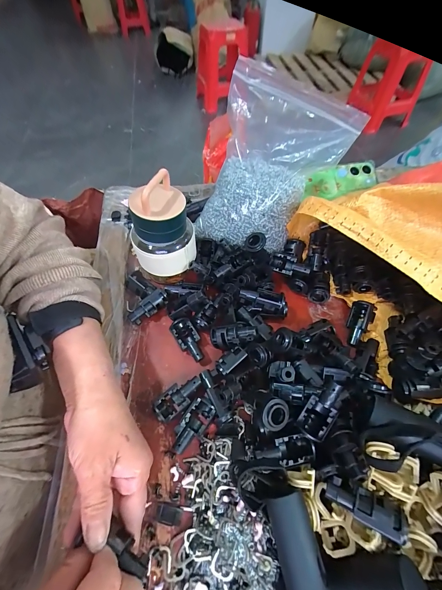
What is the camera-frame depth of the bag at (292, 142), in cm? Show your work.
Opposite edges: (281, 71), (238, 244)
Real size parallel to the image plane: about 22.3 cm
Apparent size = sqrt((281 - 238)^2 + (244 - 71)^2) = 178 px
Focal length: about 250 px
Depth = focal length * real size / apparent size = 250 * 22.3 / 178 = 31.3 cm
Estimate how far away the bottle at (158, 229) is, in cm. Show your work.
Opposite edges: (159, 170), (187, 270)
Real size parallel to the image plane: about 12.3 cm
Apparent size = sqrt((187 - 159)^2 + (270 - 170)^2) = 104 px
Depth = focal length * real size / apparent size = 250 * 12.3 / 104 = 29.6 cm
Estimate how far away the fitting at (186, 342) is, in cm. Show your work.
Opposite edges: (177, 319), (201, 360)
Real size parallel to the image plane: about 5.6 cm
Apparent size = sqrt((201 - 177)^2 + (360 - 319)^2) = 48 px
Depth = focal length * real size / apparent size = 250 * 5.6 / 48 = 29.2 cm
